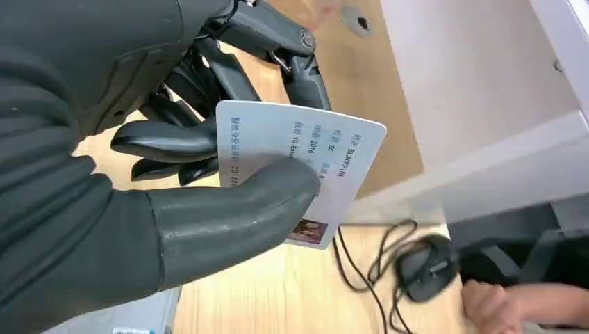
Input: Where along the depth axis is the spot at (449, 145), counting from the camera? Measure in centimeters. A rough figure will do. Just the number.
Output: 42
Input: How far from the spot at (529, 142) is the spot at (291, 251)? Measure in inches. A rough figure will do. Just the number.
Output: 8
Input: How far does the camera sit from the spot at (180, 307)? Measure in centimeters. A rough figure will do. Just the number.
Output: 23
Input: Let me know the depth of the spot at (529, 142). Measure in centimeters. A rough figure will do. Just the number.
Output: 19
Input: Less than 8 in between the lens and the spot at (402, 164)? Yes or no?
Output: No.
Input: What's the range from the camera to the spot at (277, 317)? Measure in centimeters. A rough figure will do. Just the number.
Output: 27
